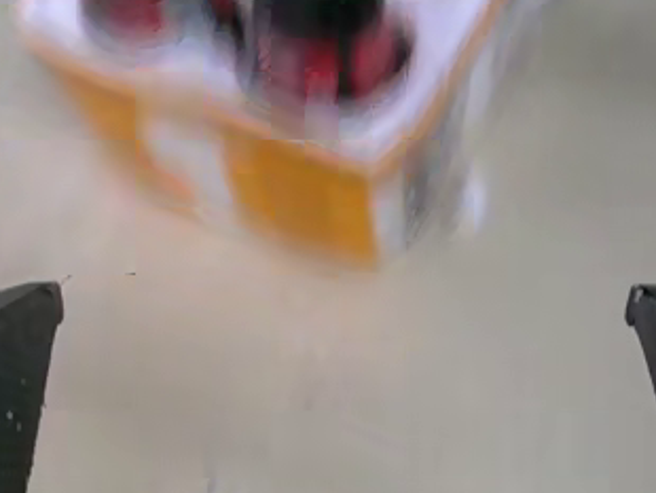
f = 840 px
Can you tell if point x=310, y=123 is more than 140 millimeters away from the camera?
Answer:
Yes.
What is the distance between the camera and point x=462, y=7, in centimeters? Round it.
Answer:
30 centimeters.
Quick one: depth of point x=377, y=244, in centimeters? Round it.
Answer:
35 centimeters.
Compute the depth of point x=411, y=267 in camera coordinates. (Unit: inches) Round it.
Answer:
14 inches.
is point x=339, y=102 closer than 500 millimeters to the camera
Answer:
Yes.
